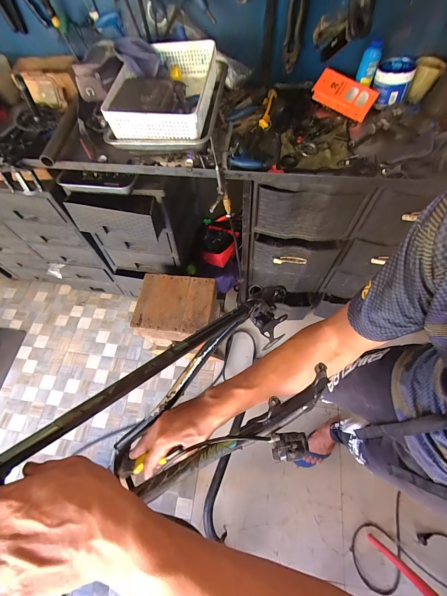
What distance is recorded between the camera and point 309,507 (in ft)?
3.444

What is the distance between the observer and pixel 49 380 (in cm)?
134.2

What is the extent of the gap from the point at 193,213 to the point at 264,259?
1.647 feet

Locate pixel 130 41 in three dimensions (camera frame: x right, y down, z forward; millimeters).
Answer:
(-268, -740, 769)

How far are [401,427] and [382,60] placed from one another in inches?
37.97

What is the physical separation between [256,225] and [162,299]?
1.542 feet

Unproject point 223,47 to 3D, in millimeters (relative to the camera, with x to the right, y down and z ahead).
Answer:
(-1, -757, 807)

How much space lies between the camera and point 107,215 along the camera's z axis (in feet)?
2.927

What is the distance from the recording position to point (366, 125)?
0.782 metres

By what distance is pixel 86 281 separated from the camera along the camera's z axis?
1459 mm

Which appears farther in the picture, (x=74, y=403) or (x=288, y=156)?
(x=74, y=403)

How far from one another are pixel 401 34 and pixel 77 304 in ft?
5.703

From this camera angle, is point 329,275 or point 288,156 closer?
point 288,156

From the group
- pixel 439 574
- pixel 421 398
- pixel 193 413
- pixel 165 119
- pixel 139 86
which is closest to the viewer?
pixel 193 413

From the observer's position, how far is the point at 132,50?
30.10 inches

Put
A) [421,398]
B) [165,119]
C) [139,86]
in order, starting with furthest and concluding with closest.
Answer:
[139,86] > [165,119] > [421,398]

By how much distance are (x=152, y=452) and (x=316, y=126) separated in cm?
92.9

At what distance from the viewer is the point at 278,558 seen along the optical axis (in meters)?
1.055

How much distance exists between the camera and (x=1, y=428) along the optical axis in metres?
1.248

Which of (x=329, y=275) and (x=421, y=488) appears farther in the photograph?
(x=329, y=275)

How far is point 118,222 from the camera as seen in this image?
0.913 meters

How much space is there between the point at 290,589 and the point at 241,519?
1136 mm

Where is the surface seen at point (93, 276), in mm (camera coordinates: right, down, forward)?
(-690, -115, 1410)
